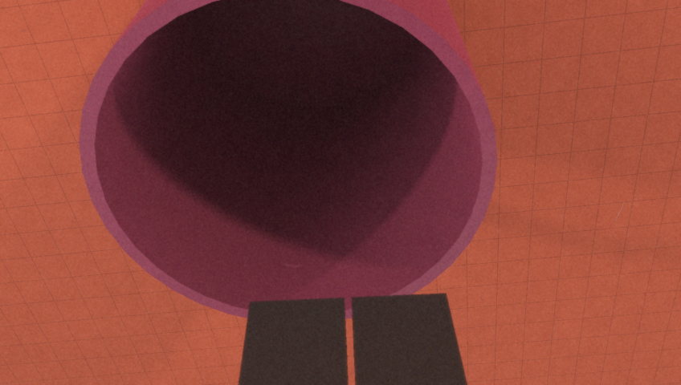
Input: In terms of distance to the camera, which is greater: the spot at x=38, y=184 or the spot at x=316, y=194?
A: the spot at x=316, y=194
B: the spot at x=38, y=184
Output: B: the spot at x=38, y=184
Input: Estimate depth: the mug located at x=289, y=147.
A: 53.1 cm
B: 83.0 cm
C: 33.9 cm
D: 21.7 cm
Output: D: 21.7 cm
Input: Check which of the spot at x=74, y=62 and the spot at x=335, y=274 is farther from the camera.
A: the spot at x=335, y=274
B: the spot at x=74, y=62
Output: B: the spot at x=74, y=62
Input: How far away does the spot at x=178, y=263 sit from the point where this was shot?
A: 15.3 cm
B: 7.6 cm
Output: A: 15.3 cm
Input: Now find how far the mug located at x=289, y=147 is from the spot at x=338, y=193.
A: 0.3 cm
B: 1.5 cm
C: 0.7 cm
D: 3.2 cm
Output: D: 3.2 cm
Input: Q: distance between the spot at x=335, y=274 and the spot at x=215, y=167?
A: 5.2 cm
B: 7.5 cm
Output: A: 5.2 cm
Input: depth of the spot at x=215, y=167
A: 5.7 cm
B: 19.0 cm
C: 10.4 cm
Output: B: 19.0 cm
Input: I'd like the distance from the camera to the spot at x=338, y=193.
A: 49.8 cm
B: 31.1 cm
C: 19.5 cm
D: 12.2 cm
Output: C: 19.5 cm
